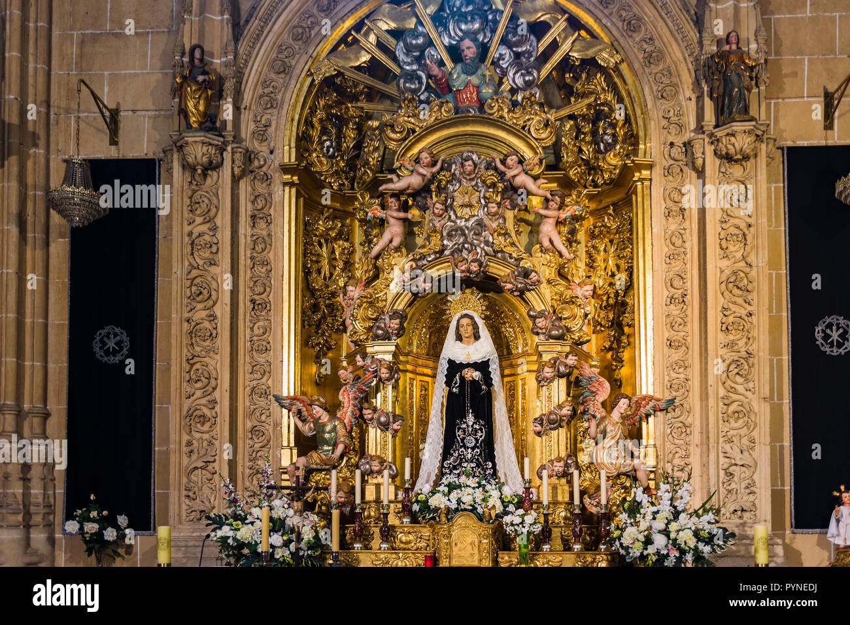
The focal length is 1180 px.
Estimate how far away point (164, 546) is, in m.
11.164
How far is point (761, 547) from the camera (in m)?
10.922
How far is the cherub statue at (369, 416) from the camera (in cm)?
1527.3
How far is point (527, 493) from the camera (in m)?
13.781
